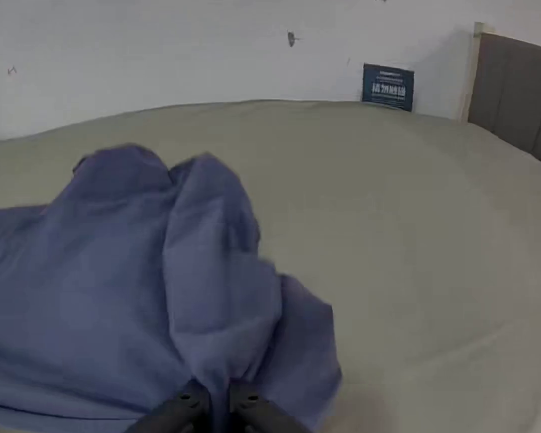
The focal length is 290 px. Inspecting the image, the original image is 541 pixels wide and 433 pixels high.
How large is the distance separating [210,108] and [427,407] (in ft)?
2.478

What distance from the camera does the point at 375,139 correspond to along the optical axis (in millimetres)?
518

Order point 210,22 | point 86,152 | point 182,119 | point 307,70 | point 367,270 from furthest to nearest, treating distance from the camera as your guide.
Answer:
point 307,70 → point 210,22 → point 182,119 → point 86,152 → point 367,270

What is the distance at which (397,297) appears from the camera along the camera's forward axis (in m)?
0.214

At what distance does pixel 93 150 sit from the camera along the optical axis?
19.62 inches

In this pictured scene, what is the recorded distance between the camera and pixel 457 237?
27.8cm

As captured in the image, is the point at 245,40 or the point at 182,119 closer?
the point at 182,119

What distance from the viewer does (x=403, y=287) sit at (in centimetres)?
22.4

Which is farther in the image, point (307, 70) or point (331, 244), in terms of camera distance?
point (307, 70)

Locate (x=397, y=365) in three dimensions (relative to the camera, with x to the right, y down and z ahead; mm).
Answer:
(91, 97, 167)

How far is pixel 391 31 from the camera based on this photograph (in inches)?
28.69

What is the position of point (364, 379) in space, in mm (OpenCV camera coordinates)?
(65, 102, 159)

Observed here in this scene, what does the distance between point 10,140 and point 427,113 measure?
5.021 ft

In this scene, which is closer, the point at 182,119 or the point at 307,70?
the point at 182,119

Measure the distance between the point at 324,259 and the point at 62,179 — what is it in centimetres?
43.4

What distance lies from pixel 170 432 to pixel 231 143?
0.465m

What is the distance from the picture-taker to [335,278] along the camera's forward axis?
0.759 ft

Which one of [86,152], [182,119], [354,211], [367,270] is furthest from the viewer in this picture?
[182,119]

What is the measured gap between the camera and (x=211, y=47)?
0.747 m

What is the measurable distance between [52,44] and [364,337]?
44.24 inches

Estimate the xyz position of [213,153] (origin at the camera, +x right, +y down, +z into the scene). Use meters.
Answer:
(-0.089, -0.102, 0.445)

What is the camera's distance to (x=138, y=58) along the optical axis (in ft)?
2.424

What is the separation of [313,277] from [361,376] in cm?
9.1
